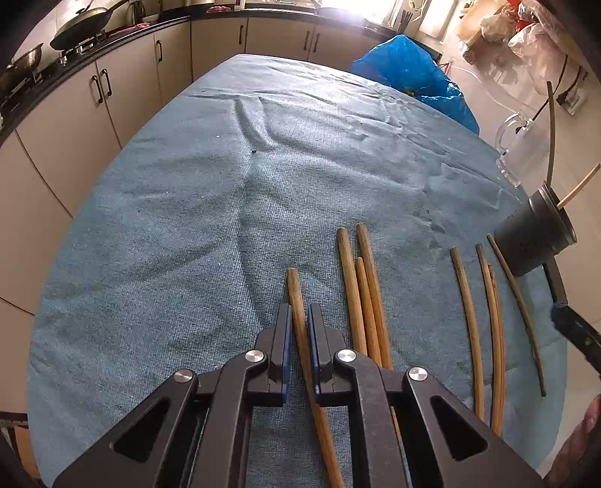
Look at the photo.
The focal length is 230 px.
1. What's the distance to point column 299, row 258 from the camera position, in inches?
Estimated at 5.7 inches.
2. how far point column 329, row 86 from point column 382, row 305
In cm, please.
Estimated: 33.3 centimeters.
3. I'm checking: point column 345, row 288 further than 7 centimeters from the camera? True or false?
true
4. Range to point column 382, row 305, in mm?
It's about 139 millimeters away.
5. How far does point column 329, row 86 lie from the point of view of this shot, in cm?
29.3 centimeters or so.
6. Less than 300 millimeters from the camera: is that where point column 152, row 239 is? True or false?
true
